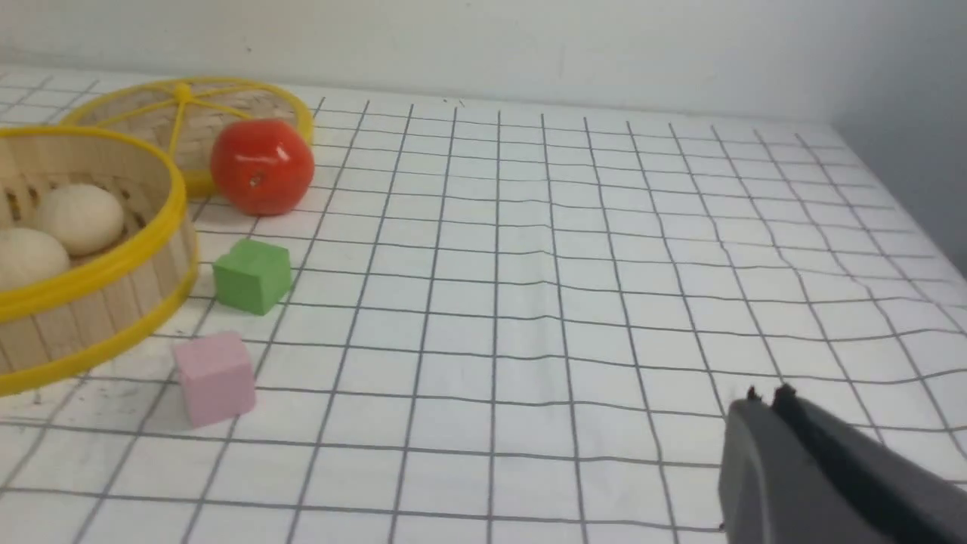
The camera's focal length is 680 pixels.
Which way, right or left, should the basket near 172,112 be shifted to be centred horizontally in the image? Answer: Right.
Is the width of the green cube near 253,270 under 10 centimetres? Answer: Yes.
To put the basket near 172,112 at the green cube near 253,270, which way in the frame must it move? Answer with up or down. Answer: Down.
